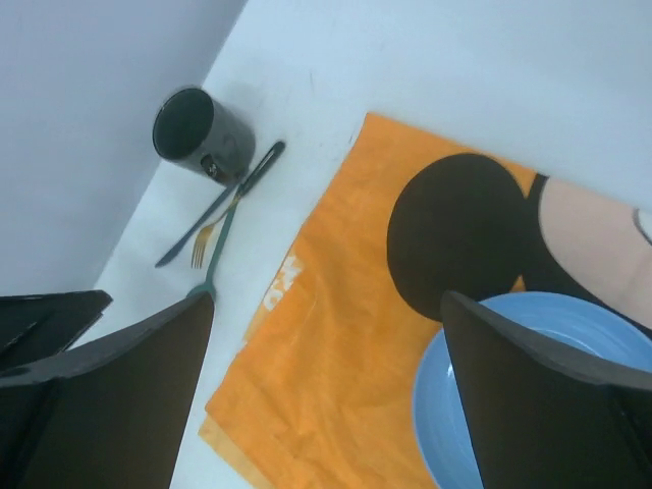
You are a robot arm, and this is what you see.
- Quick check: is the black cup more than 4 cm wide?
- Yes.
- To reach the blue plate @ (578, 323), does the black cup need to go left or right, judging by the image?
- Right.
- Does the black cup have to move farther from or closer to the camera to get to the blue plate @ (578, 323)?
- Closer.
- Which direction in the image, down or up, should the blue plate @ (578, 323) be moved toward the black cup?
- Up.
